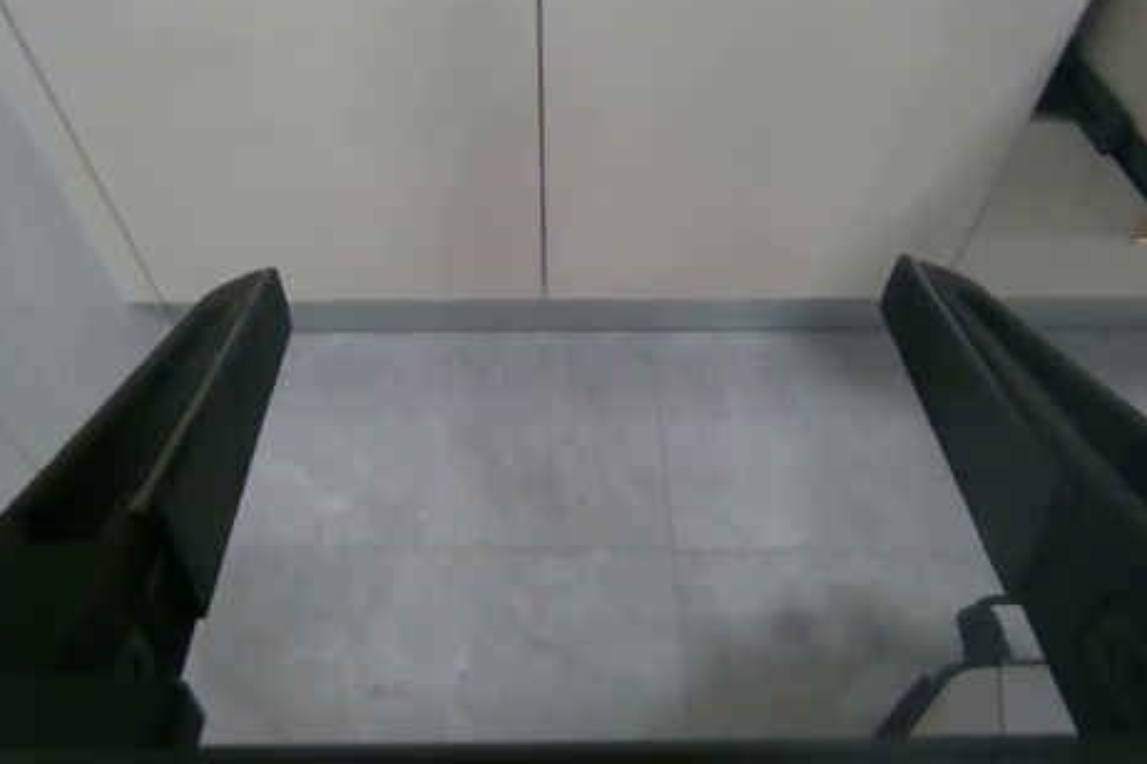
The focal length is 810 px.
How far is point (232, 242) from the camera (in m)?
0.82
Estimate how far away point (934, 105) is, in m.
0.68
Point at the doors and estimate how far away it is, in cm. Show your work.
Pixel: (523, 68)
Edge pixels: (48, 84), (1041, 84)
Span in the image = 1041 − 48 = 993 px
Real span ≈ 82.7 cm
Depth = focal length × real span / span in the image = 810 × 82.7 / 993 = 67.5 cm
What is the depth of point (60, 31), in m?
0.64
